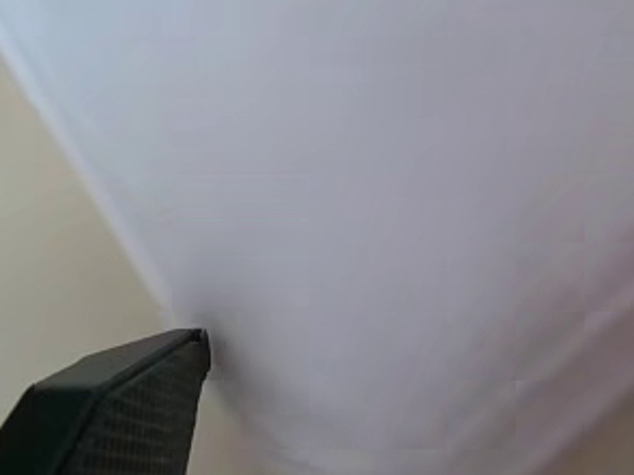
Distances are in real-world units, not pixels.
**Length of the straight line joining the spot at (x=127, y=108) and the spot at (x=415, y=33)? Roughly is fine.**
4cm

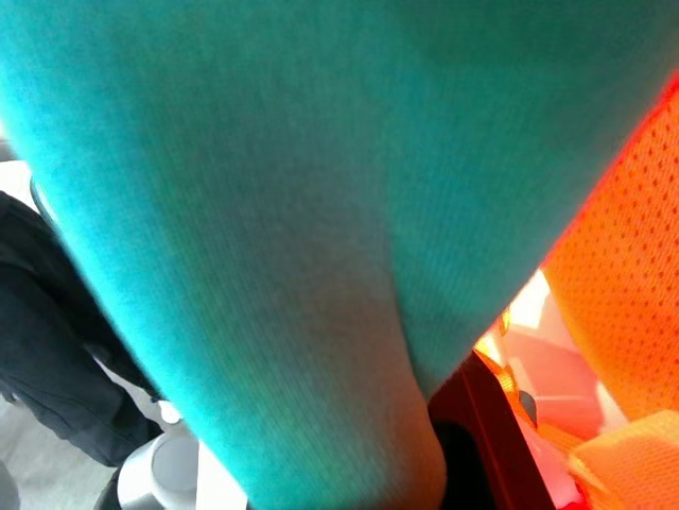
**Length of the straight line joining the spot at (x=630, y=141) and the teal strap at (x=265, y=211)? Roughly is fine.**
5cm

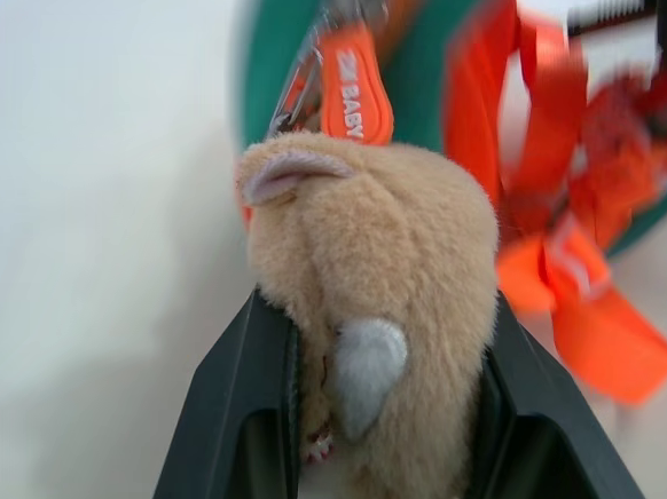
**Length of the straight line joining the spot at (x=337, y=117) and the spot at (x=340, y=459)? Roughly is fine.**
7cm

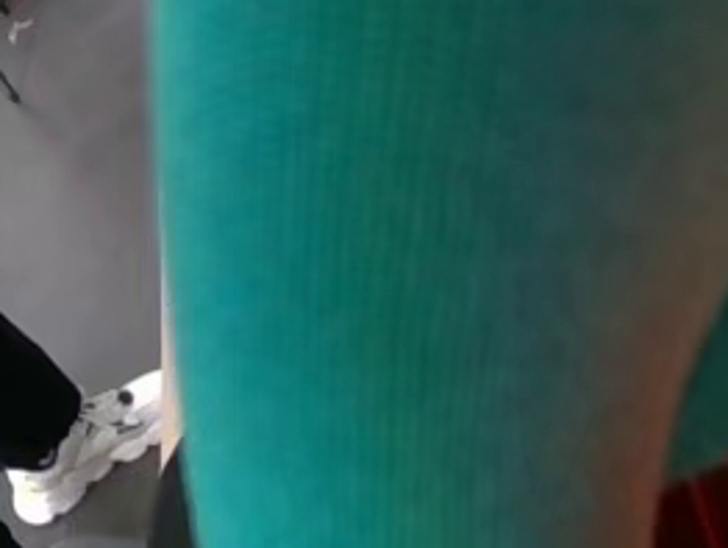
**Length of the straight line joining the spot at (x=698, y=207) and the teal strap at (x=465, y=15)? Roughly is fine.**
2cm

